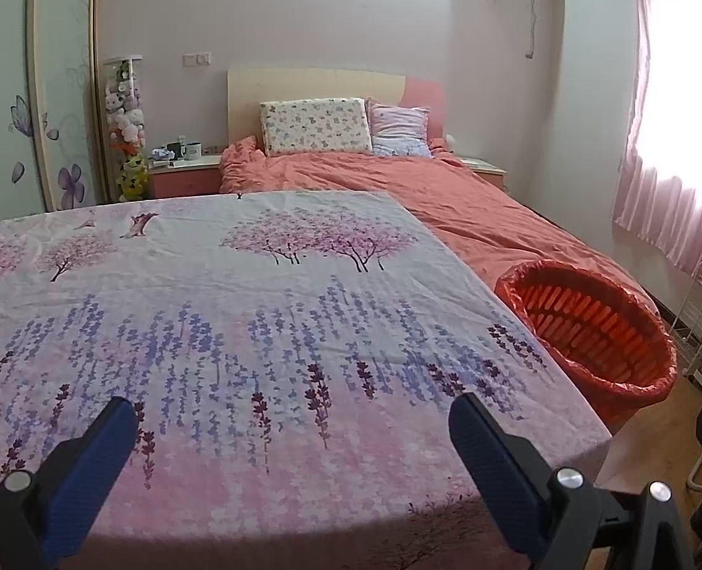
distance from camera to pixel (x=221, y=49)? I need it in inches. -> Pixel (x=221, y=49) sits about 75.5 inches away.
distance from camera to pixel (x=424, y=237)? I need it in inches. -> 20.2 inches from the camera.
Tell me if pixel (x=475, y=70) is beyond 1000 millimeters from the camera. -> yes
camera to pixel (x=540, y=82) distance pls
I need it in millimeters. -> It's 2623 millimeters away.
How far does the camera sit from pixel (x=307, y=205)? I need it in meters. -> Somewhere near 0.596 meters.
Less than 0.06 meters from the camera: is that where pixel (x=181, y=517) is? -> no
